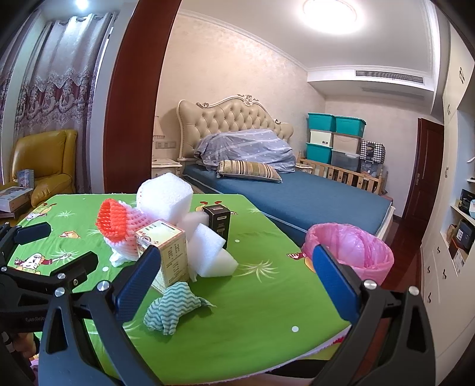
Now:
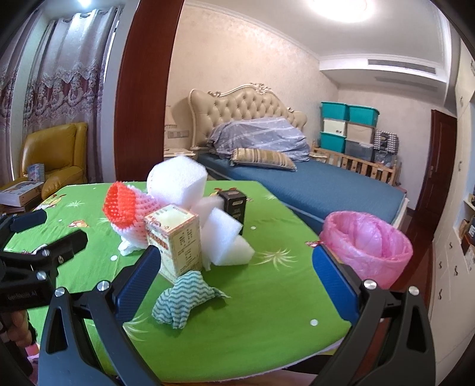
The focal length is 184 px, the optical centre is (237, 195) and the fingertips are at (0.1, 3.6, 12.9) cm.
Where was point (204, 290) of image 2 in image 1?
[191, 299]
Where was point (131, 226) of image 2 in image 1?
[123, 241]
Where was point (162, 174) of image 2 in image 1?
[151, 191]
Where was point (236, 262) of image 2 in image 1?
[220, 274]
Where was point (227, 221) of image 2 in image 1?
[211, 236]
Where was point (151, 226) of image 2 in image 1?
[142, 241]
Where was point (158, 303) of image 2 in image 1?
[149, 311]
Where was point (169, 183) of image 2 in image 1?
[157, 200]
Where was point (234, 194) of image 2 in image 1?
[219, 209]
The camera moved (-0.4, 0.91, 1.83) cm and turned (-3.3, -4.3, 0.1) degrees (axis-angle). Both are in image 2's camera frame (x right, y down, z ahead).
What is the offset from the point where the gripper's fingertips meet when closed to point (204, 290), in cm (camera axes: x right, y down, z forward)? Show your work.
Match in image 1: (191, 299)
Lens distortion: too large to triangulate
Depth: about 18.8 cm
Right of the camera: about -3.8 cm
Down from the camera: about 10.9 cm
Offset = (right, down, depth) - fingertips = (-3.8, 10.9, 18.8) - (0.1, 3.6, 12.9) = (-3.9, 7.3, 5.9) cm
Between the fingers? no
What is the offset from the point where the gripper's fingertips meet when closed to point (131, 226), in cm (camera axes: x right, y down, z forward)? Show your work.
Match in image 1: (123, 241)
Lens distortion: too large to triangulate
Depth: about 18.5 cm
Right of the camera: about -12.2 cm
Down from the camera: about 3.6 cm
Offset = (right, down, depth) - fingertips = (-12.2, 3.6, 18.5) - (0.1, 3.6, 12.9) = (-12.3, 0.0, 5.6) cm
Between the fingers? no
